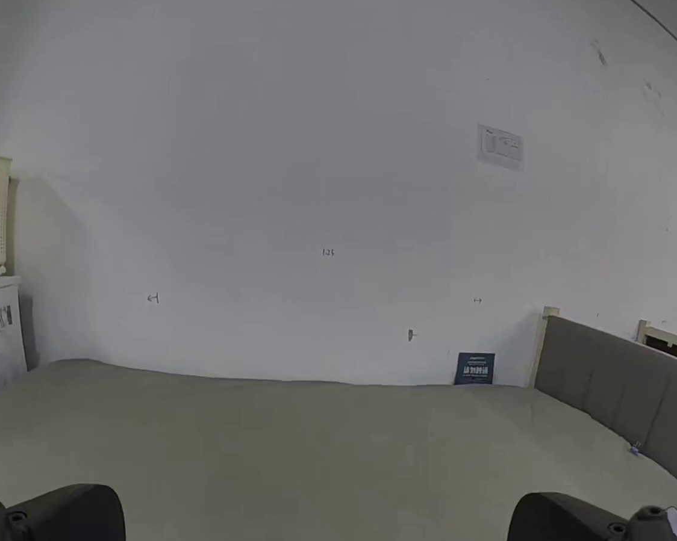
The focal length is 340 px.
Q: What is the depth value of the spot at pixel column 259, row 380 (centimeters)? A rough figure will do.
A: ~114 centimeters.
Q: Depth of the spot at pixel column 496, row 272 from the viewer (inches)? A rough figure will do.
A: ~51 inches.
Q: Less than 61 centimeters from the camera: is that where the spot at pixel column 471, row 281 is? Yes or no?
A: No.
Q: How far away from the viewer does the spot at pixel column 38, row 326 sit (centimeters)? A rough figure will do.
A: ~109 centimeters.
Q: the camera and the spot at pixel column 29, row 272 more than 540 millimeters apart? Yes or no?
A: Yes.
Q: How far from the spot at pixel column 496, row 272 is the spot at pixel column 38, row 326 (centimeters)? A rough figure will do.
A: ~195 centimeters.
